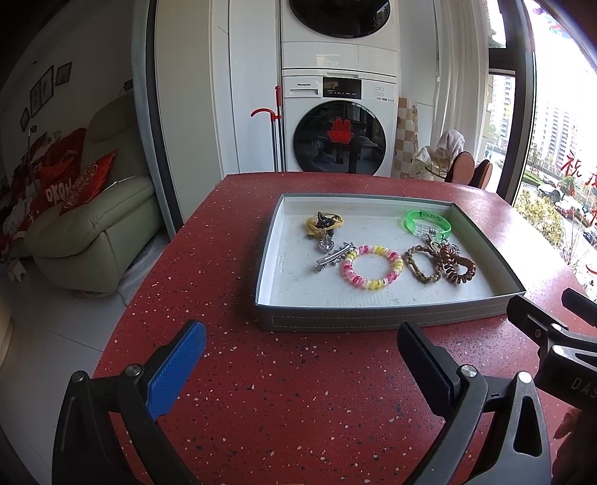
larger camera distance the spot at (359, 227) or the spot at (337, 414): spot at (359, 227)
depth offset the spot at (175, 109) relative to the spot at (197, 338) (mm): 607
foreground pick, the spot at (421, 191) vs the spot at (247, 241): spot at (247, 241)
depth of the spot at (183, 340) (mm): 87
